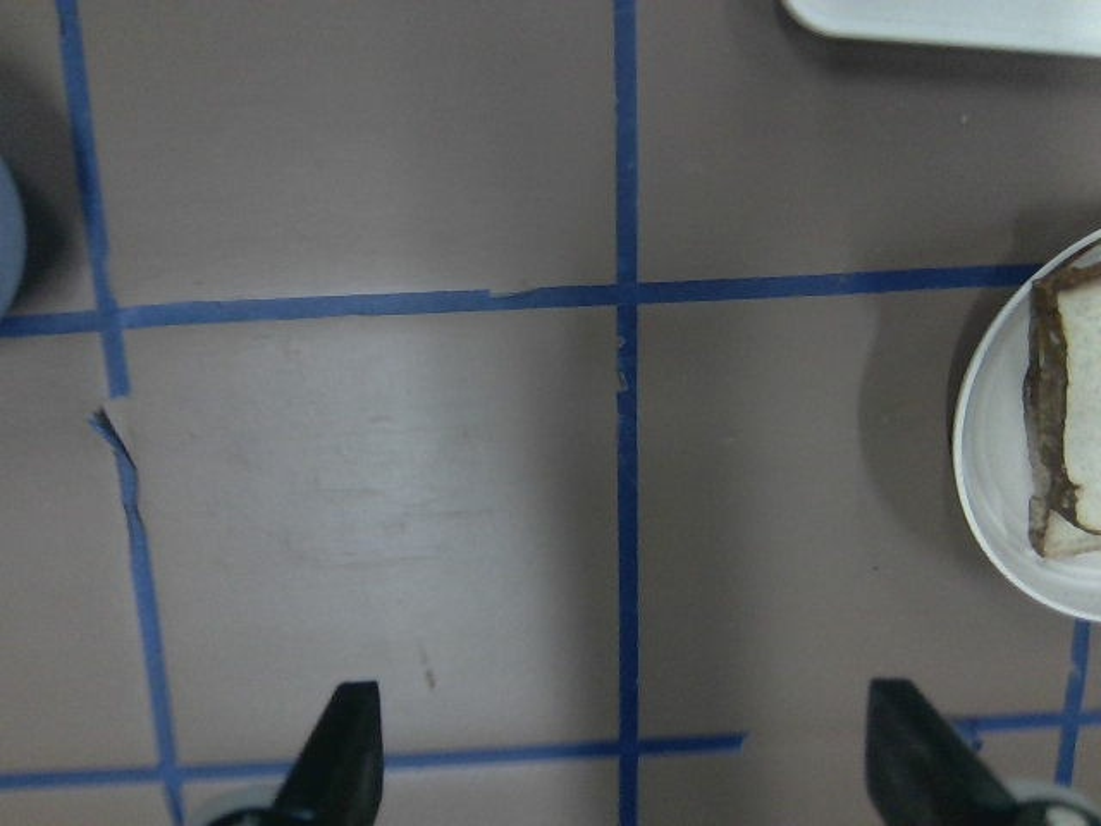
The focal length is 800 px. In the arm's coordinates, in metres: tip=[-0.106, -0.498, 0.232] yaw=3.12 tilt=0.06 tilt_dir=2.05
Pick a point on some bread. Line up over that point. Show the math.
Bread: pixel (1064, 322)
Spot straight below the gripper: (568, 452)
Error right in the picture ≈ 0.206 m
Error up in the picture ≈ 0.061 m
Picture right, in the arm's axes = (cos(yaw), sin(yaw)) = (cos(3.12), sin(3.12)) = (-1.000, 0.022)
Picture up, in the arm's axes = (-sin(yaw), cos(yaw)) = (-0.022, -1.000)
Move = error right × picture right + error up × picture up = 0.206 × (-1.000, 0.022) + 0.061 × (-0.022, -1.000) = (-0.207, -0.056) m
Goal = tip + move = (-0.106, -0.498) + (-0.207, -0.056) = (-0.313, -0.554) m
Distance to move = √((-0.207)² + (-0.056)²) = 0.214 m
Lined up already (within 0.02 m)? 0.214 ≥ 0.02, so no
